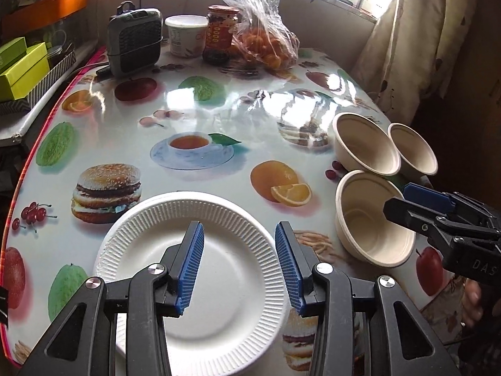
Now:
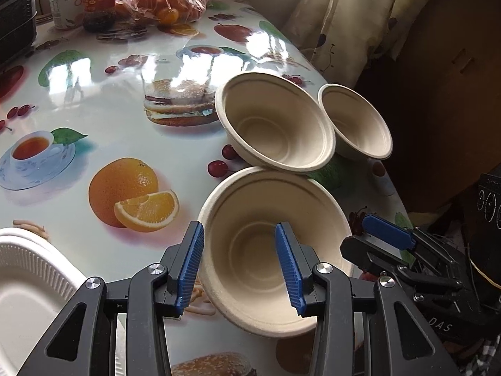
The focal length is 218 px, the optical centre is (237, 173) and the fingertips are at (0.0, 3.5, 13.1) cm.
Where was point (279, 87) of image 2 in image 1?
[364, 124]
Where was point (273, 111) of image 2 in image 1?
[360, 141]
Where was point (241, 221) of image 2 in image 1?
[349, 206]
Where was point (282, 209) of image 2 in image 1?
[371, 202]
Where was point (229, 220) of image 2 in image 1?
[344, 202]
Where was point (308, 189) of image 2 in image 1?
[387, 187]
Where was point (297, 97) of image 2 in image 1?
[375, 132]
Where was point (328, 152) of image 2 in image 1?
[396, 167]
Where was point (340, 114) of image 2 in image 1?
[400, 145]
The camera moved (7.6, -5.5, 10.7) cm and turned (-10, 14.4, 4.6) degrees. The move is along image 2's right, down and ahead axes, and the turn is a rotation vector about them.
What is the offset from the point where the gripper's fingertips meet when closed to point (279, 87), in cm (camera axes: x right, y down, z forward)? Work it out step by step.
Same point in image 1: (364, 124)
Lens distortion: too large to triangulate
Estimated depth ~ 24.0 cm
Right of the camera ~ 4.9 cm
Down from the camera ~ -10.1 cm
From the fingertips = (right, down, depth) - fingertips = (4.9, -10.1, 24.0) - (0.0, 3.5, 13.1) = (4.9, -13.6, 10.9) cm
Is that point where the fingertips would close? no
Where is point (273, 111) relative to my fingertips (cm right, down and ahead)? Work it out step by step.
Same point in image 1: (360, 141)
Lens distortion: too large to triangulate
Estimated depth ~ 25.2 cm
Right of the camera ~ 4.2 cm
Down from the camera ~ -7.4 cm
From the fingertips = (right, down, depth) - fingertips = (4.2, -7.4, 25.2) - (0.0, 3.5, 13.1) = (4.2, -10.9, 12.1) cm
Is that point where the fingertips would close? no
